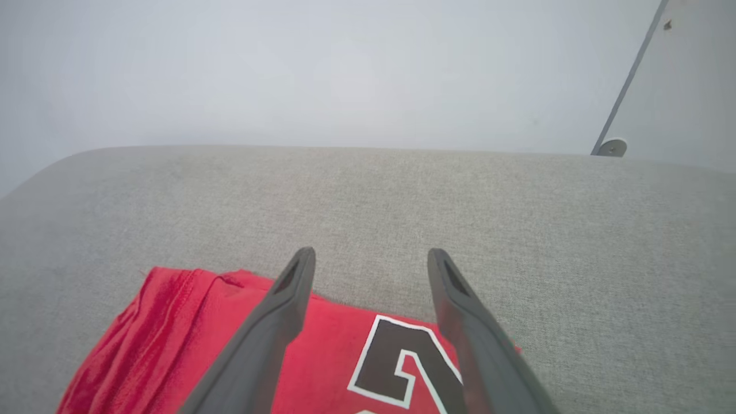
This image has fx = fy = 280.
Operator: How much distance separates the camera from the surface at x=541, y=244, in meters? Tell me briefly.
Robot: The estimated depth of the surface at x=541, y=244 from the camera is 0.233 meters.
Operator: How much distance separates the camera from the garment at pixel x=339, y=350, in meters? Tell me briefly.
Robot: The estimated depth of the garment at pixel x=339, y=350 from the camera is 0.153 meters.
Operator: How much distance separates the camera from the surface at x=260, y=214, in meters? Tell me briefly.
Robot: The estimated depth of the surface at x=260, y=214 from the camera is 0.293 meters.
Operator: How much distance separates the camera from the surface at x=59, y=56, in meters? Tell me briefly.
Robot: The estimated depth of the surface at x=59, y=56 from the camera is 0.571 meters.
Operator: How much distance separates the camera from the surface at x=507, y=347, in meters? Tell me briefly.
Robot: The estimated depth of the surface at x=507, y=347 from the camera is 0.066 meters.
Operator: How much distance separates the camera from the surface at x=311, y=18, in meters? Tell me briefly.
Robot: The estimated depth of the surface at x=311, y=18 from the camera is 0.435 meters.
